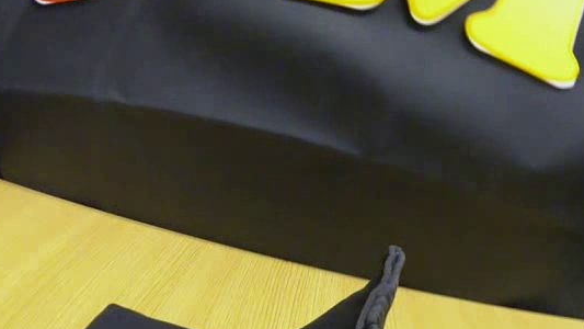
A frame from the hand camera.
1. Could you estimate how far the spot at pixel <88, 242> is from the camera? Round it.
That's 43 centimetres.
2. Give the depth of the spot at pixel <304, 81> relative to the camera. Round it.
Looks like 38 centimetres.
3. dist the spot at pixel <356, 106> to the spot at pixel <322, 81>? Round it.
Around 5 centimetres.
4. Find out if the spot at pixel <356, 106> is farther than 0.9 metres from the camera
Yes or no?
no
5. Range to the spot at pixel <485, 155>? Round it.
Somewhere near 36 centimetres.
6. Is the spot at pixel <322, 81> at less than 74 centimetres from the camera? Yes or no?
yes
